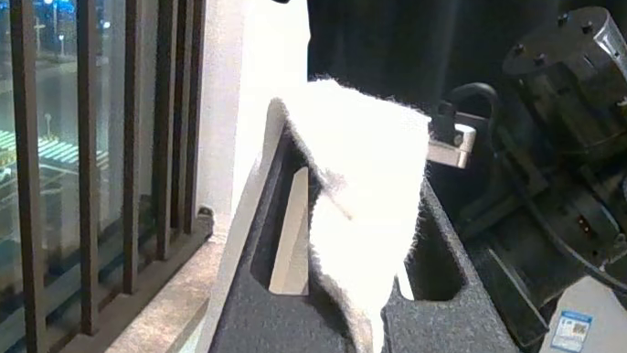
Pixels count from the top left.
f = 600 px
1. Can you tell how far the point at (270, 68) is from the camera?
About 1.219 metres.
2. Check: the point at (62, 8) nearer than 1 metre to camera? (Y/N)
Y
3. How far apart are the point at (100, 179) and the point at (147, 102) in real space, point to point?
I get 0.207 metres.
4. Of the point at (100, 179) and the point at (241, 0), is the latter farther from the camera? (Y/N)
Y
5. Distance from camera: which is greater, the point at (205, 139) or the point at (147, 102)?
The point at (205, 139), by depth.
6. How far does the point at (154, 266) lie from the point of view of this shot?
About 1.138 metres from the camera.
7. Determine the distance from the point at (241, 0) to the point at (205, 139).
Looks like 0.313 metres.
